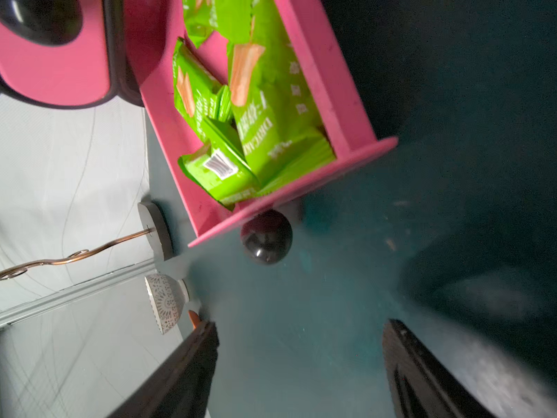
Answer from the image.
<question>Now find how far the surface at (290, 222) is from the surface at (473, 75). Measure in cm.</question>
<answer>About 11.4 centimeters.</answer>
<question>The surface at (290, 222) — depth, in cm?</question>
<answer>About 15.7 centimeters from the camera.</answer>
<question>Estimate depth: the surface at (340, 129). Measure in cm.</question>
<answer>Somewhere near 6.3 centimeters.</answer>
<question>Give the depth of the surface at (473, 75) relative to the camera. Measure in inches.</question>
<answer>Maybe 2.6 inches.</answer>
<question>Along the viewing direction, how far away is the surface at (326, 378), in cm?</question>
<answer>Close to 16.3 centimeters.</answer>
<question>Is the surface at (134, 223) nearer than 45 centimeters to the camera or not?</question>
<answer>no</answer>
